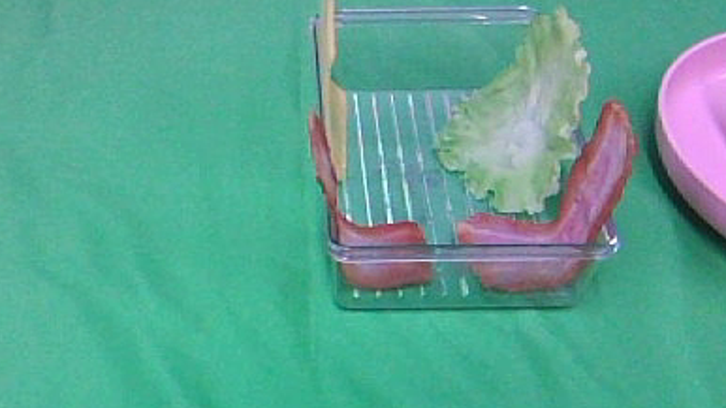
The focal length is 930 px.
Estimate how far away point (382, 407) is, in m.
0.425
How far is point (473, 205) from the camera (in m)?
0.508
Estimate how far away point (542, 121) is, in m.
0.502
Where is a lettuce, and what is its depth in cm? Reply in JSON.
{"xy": [510, 136], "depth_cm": 52.4}
